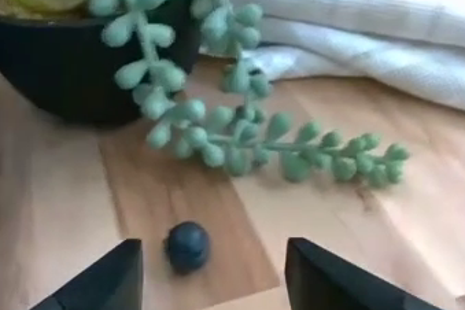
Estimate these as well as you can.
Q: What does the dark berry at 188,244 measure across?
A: It's about 0.5 inches across.
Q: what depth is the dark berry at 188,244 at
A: Depth: 5.3 inches.
